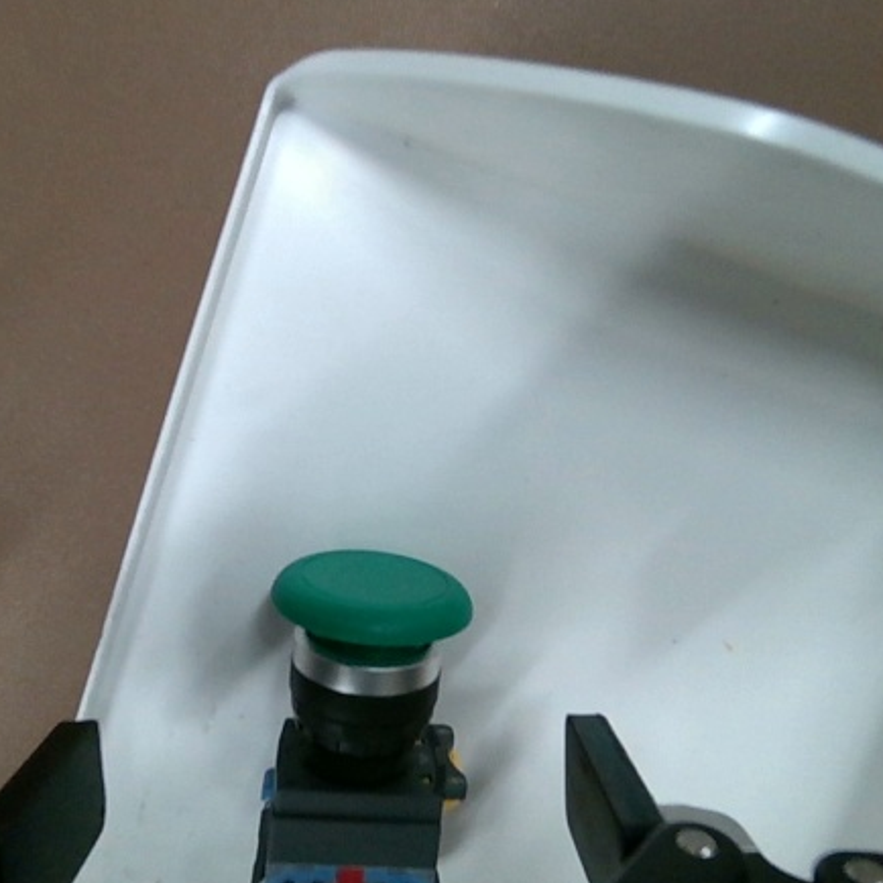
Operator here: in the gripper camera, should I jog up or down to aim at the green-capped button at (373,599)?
up
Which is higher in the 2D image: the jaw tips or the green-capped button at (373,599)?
the green-capped button at (373,599)
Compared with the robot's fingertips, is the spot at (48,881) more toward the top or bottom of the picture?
bottom
